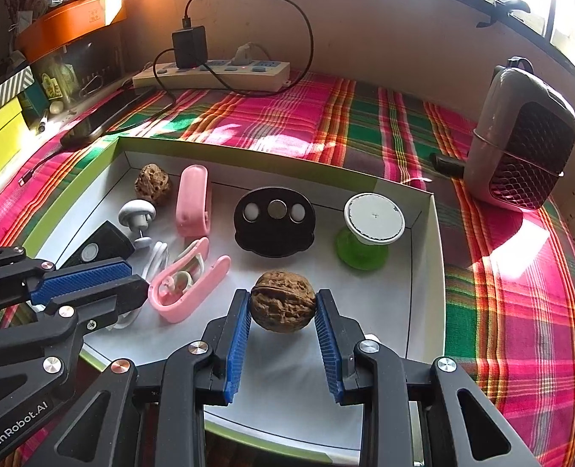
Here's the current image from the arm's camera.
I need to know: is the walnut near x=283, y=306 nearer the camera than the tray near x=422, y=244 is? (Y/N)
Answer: Y
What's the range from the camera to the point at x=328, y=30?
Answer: Roughly 31.8 cm
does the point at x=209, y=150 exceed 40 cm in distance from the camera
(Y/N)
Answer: N
